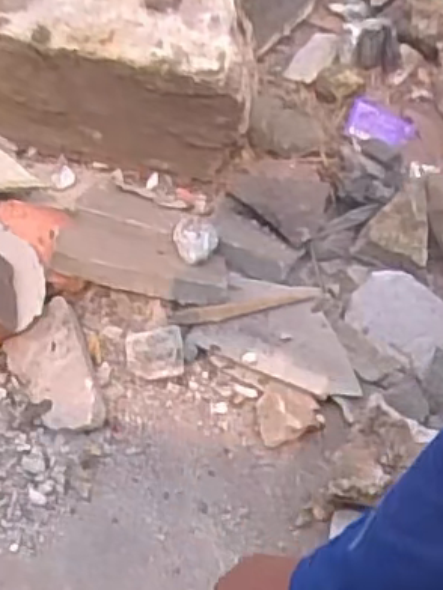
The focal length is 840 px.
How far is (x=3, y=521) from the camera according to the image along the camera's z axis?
2.202 ft

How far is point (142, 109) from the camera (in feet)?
2.921

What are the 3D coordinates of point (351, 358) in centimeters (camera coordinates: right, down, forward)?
(12.3, 6.1, 79.6)

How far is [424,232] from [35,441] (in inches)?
17.29

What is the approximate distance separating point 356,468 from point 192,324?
0.227 m

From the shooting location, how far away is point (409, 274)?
0.836 meters

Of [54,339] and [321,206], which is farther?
[321,206]

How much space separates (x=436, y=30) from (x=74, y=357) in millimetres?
699

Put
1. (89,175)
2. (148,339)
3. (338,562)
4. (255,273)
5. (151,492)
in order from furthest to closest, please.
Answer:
1. (89,175)
2. (255,273)
3. (148,339)
4. (151,492)
5. (338,562)

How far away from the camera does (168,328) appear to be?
0.779 metres

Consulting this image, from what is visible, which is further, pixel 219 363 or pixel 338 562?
pixel 219 363

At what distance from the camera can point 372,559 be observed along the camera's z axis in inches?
16.26

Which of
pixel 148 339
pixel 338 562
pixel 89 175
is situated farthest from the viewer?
pixel 89 175

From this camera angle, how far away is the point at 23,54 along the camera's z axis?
0.857m

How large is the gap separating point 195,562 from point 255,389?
17.9 cm

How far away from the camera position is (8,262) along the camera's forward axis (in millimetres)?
774

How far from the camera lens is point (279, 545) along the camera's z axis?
683 millimetres

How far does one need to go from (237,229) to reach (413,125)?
11.45 inches

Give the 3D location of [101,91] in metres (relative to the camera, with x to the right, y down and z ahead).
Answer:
(-0.126, -0.214, 0.881)

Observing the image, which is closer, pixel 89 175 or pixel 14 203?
pixel 14 203

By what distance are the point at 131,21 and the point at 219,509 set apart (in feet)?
1.623

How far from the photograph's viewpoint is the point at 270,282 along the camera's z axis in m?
0.855

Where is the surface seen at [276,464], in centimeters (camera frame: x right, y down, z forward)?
(4.8, 15.0, 73.8)
